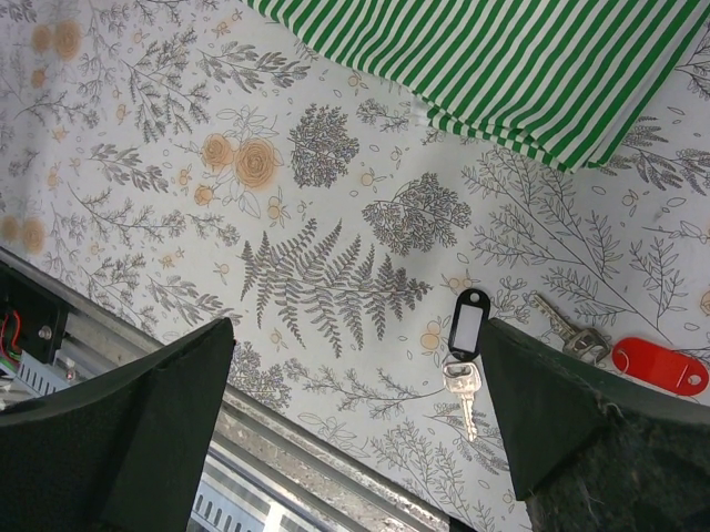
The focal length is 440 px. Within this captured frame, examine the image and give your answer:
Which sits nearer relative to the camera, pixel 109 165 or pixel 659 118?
pixel 659 118

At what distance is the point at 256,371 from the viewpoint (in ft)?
1.17

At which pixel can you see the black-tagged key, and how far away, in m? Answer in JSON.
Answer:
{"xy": [467, 327], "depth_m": 0.287}

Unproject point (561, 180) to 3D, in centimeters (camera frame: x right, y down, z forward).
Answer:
(12.4, -5.6, 26.3)

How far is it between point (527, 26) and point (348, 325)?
225 millimetres

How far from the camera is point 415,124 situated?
0.29m

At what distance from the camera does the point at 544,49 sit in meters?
0.25

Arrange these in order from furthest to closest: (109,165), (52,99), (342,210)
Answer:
(52,99) → (109,165) → (342,210)

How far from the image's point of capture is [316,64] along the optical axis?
1.058 ft

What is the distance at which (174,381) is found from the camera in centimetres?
10.1

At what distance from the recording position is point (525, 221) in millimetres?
272

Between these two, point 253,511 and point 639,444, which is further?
point 253,511

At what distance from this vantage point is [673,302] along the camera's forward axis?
244 mm

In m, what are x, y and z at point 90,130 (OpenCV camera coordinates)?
(-0.261, -0.137, 0.418)

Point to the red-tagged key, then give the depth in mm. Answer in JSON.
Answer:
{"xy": [660, 366], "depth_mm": 245}

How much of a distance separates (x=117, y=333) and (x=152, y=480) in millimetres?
377

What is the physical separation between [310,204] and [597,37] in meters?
0.21

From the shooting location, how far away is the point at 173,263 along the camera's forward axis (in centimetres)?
38.4

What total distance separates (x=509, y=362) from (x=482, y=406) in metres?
0.18
